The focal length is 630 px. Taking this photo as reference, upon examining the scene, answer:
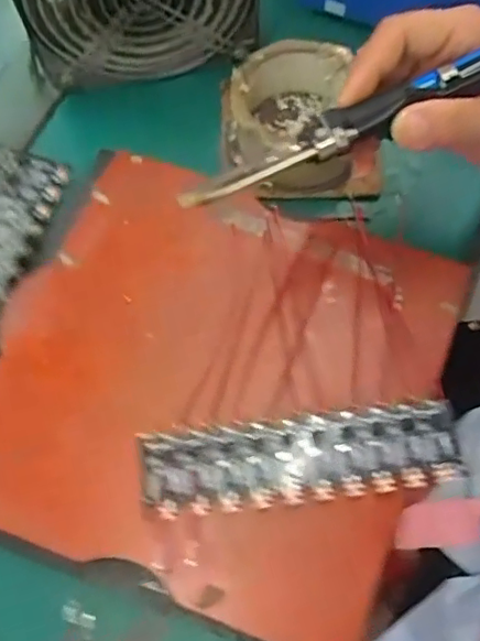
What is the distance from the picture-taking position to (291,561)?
12.28 inches

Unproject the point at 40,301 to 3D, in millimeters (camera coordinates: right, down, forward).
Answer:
(-115, -11, 373)

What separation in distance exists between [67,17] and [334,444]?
0.306m

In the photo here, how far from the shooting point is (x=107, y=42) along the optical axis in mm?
429

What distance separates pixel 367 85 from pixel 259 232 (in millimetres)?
110

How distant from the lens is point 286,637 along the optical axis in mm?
300

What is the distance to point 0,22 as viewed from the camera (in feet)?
1.971

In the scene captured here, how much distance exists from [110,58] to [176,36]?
1.88 inches

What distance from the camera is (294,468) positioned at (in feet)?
1.060

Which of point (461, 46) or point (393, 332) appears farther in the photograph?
point (393, 332)

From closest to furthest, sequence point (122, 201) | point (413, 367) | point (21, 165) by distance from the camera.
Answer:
point (413, 367) < point (122, 201) < point (21, 165)

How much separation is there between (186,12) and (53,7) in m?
0.082

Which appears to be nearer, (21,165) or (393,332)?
(393,332)

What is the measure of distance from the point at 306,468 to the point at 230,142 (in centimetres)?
24.0

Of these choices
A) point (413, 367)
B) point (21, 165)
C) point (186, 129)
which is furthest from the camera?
point (186, 129)

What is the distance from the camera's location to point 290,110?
45.3cm

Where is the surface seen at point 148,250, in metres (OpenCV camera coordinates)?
(-0.053, -0.040, 0.373)

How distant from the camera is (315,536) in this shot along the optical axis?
0.314m

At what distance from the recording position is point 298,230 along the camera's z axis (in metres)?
0.379

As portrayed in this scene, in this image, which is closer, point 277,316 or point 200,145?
point 277,316

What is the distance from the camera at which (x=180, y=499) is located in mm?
318

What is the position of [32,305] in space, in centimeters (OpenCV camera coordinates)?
(-11.9, -0.8, 37.4)

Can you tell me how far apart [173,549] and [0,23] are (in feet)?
1.688
